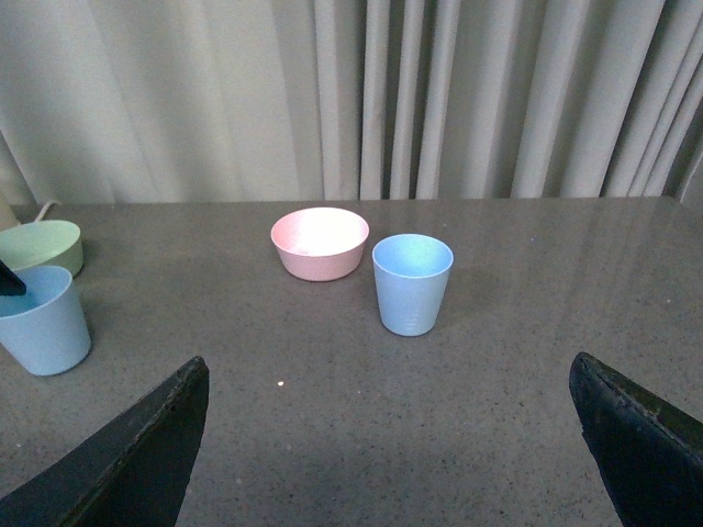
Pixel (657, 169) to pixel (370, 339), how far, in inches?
22.2 in
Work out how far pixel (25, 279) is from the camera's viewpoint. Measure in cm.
41.3 cm
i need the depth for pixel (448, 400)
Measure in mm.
372 mm
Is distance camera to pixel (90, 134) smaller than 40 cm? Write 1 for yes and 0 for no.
0
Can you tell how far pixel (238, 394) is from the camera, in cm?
38.1 cm
